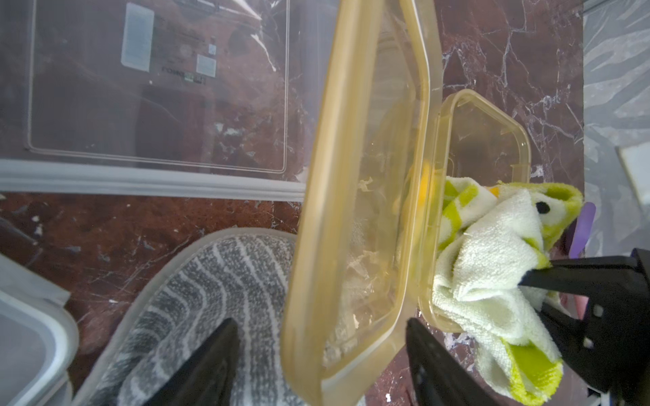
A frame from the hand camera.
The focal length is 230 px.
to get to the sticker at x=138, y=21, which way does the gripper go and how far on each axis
left 0.109 m, then up 0.116 m, then forward 0.102 m
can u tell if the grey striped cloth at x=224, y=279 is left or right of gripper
left
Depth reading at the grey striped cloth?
0.131 m
